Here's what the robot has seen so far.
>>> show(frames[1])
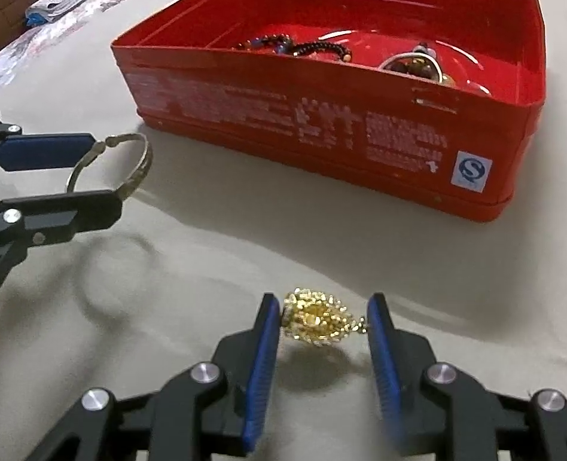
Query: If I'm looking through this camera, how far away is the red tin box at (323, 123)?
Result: about 0.16 m
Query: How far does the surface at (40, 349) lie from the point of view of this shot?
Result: about 0.15 m
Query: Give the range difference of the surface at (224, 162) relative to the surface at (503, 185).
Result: about 0.07 m
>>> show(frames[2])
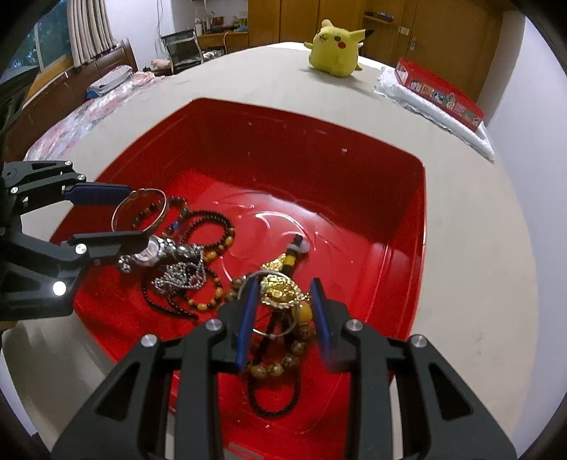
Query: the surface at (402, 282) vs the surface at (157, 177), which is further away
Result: the surface at (157, 177)
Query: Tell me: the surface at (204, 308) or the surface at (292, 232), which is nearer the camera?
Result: the surface at (204, 308)
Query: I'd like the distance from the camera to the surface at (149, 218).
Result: about 0.19 m
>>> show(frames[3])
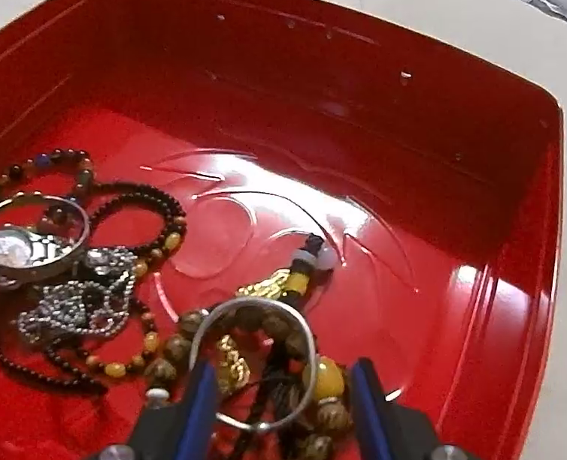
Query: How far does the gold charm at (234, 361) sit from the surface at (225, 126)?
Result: about 0.13 m
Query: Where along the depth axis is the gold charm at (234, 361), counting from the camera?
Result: about 0.16 m
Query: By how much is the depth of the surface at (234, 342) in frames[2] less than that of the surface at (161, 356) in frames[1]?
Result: 0.07 m
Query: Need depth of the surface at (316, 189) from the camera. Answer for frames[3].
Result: about 0.22 m
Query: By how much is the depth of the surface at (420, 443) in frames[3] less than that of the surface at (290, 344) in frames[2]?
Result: 0.05 m
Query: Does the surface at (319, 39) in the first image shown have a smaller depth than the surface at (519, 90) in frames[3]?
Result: no
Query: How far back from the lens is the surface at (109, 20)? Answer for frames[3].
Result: about 0.24 m
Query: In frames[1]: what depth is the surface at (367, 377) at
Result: about 0.13 m
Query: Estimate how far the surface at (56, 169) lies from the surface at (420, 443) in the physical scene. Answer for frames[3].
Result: about 0.21 m
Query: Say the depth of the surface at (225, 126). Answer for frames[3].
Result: about 0.24 m
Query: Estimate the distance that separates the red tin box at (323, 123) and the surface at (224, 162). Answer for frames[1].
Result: about 0.07 m
